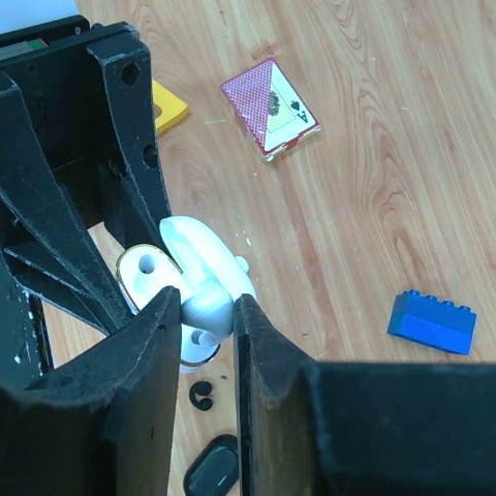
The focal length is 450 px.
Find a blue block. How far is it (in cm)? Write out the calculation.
Position in the image: (431, 322)
Edges: (426, 345), (440, 301)
Span in the image = √((440 - 426)² + (345 - 301)²) = 46 px
Physical span ≈ 4.2 cm
Distance from the camera = focal length × physical span / span in the image = 450 × 4.2 / 46 = 41.1 cm
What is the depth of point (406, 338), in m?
0.406
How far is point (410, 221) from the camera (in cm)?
44.5
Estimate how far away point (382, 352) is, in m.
0.422
